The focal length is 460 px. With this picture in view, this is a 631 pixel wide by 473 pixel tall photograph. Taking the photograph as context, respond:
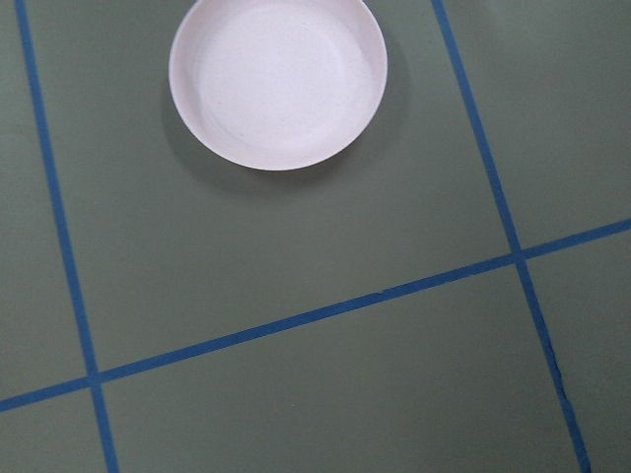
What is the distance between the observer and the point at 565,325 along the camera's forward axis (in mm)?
421

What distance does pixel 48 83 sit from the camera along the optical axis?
44.8 centimetres

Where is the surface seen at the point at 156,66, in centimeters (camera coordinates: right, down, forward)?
(-15.7, -17.0, 45.1)

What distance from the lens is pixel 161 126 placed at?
44.3cm

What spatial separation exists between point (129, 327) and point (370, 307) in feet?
0.724

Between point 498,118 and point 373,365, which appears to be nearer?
point 373,365

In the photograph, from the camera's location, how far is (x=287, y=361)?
0.416 metres

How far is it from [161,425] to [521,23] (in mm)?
517

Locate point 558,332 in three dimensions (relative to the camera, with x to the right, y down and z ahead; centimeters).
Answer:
(22.4, 8.7, 42.1)

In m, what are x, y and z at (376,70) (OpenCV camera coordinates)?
(0.058, -0.162, 0.440)

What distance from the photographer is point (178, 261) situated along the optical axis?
42.5 cm

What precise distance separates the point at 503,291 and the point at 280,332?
210 millimetres

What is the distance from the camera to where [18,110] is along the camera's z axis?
0.443m

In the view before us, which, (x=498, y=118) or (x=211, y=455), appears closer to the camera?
(x=211, y=455)

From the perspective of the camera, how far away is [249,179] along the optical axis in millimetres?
436

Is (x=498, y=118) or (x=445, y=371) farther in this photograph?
(x=498, y=118)

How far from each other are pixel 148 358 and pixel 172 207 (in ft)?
0.460

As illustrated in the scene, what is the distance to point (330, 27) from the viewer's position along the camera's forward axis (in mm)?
452

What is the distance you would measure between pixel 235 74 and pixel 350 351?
286mm

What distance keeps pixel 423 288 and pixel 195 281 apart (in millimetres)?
212

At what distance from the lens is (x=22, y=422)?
40.7cm
